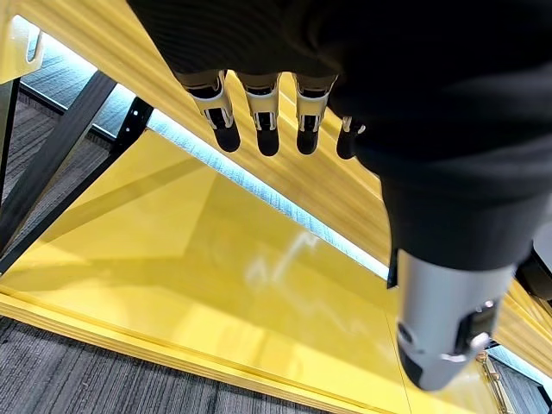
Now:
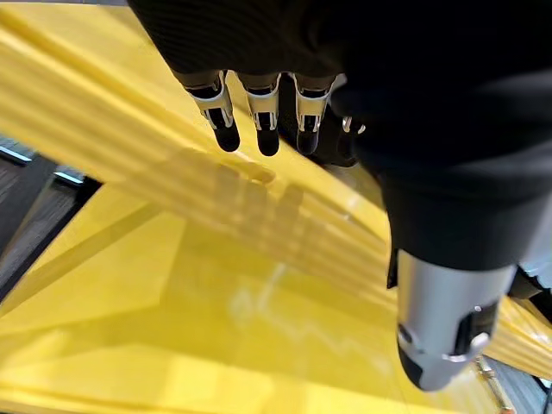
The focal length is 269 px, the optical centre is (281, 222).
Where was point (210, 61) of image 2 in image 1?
on the gripper
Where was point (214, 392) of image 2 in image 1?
[227, 342]
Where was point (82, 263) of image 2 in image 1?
[116, 208]
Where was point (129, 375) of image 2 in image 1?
[152, 314]
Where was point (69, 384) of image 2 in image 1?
[99, 312]
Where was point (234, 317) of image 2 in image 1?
[250, 279]
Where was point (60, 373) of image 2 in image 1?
[91, 302]
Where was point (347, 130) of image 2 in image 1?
on the gripper
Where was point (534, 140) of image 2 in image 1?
on the gripper
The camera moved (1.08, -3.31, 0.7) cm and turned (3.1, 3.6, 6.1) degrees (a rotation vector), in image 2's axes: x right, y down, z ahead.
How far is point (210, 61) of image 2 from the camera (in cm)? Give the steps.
Same point in image 1: it moves with the camera, so can't triangulate
Depth ~ 8.1 cm
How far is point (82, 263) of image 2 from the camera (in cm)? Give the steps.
Same point in image 1: (116, 208)
Lens distortion: small
Corrected for the turn = (116, 208) rotated by (-3.1, -3.6, -6.1) degrees = (92, 242)
Shift in y = 242 - 263 = -21 px
Pixels from centre = 242 - 222 = 20 px
Depth = (focal length * move down - pixels from centre * move ahead) / shift = (269 * (-3.31) - 20 * 0.7) / (-21) = (-890.39 - 14) / (-21) = -904.39 / (-21) = 43.1 cm
